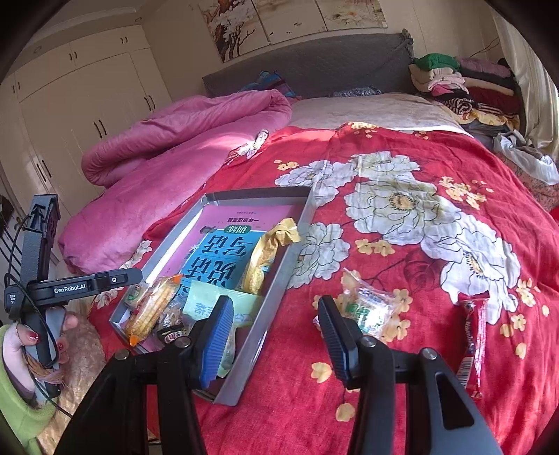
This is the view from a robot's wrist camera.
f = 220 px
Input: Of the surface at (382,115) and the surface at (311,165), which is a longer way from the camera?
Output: The surface at (382,115).
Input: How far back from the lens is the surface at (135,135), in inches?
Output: Around 23.9in.
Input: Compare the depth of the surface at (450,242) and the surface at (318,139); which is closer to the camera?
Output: The surface at (450,242).
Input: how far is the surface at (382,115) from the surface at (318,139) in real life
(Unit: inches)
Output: Around 16.3in.
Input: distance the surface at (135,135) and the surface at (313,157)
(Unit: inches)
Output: Around 26.5in.
